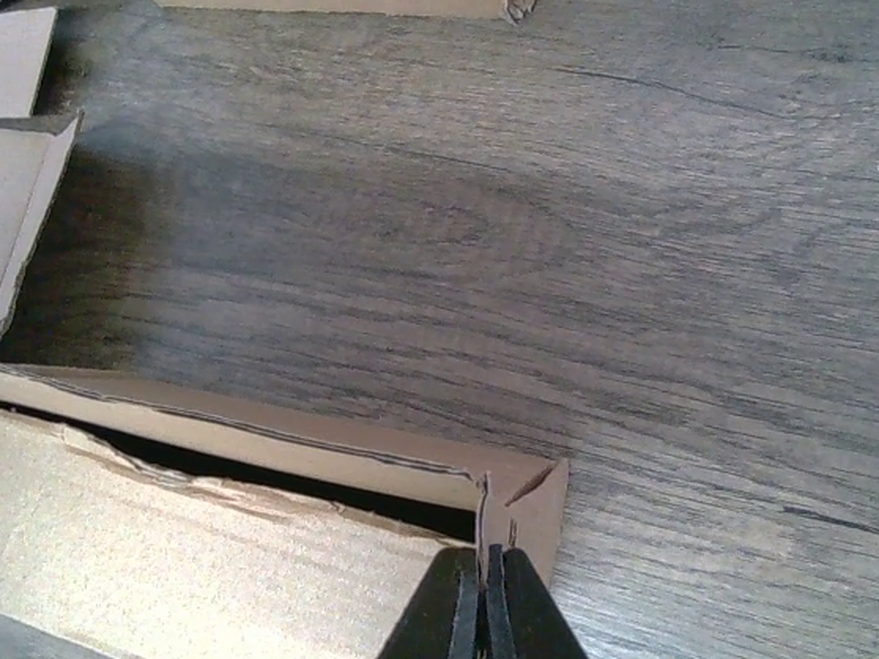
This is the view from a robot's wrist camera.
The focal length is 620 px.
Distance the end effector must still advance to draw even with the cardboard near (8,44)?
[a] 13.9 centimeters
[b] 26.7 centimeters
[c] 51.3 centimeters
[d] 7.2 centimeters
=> [b]
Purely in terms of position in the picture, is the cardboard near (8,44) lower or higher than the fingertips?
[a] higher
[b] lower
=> [a]
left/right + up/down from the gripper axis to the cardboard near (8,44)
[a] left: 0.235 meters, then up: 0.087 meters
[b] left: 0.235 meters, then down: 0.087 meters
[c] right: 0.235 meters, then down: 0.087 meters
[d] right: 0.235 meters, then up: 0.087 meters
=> [a]
